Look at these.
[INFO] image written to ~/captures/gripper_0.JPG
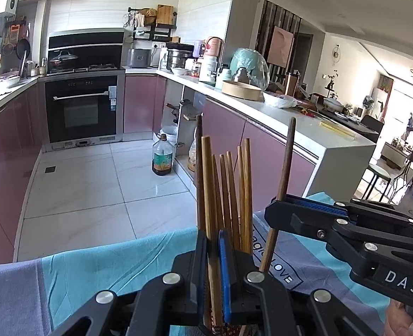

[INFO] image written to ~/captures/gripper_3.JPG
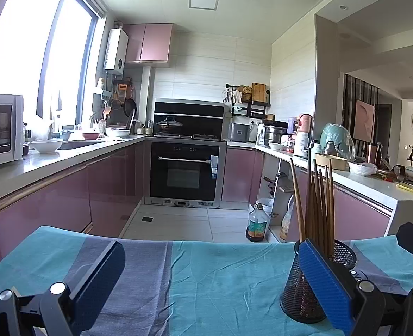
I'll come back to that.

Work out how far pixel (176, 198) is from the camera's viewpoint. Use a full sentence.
Pixel (176, 198) is at a depth of 2.31m.
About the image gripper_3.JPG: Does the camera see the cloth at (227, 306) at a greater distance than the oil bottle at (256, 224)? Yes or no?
No.
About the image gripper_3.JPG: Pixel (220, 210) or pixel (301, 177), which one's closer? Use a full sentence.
Of pixel (301, 177) and pixel (220, 210), the one in front from the camera's view is pixel (301, 177).
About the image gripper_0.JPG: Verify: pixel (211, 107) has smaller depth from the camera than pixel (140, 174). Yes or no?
Yes.
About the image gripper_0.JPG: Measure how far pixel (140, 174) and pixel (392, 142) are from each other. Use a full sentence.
The distance from pixel (140, 174) to pixel (392, 142) is 4.82m.
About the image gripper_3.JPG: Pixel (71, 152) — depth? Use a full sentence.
Measured from the camera, pixel (71, 152) is 0.85m away.
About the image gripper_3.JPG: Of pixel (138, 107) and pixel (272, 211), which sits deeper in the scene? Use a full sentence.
Between pixel (272, 211) and pixel (138, 107), the one that lies farther from the camera is pixel (138, 107).
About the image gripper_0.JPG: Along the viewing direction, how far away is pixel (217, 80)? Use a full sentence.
The distance between the lens and pixel (217, 80) is 1.35m.
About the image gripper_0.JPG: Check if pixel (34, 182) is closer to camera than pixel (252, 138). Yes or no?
No.
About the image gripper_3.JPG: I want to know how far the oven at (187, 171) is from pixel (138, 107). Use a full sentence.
Measured point to point, the oven at (187, 171) and pixel (138, 107) are 1.02m apart.
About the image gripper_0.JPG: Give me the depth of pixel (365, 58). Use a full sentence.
Seen from the camera, pixel (365, 58) lies at a depth of 3.78m.
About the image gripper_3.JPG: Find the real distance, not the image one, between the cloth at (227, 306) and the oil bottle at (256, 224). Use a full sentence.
The distance of the cloth at (227, 306) from the oil bottle at (256, 224) is about 1.54m.
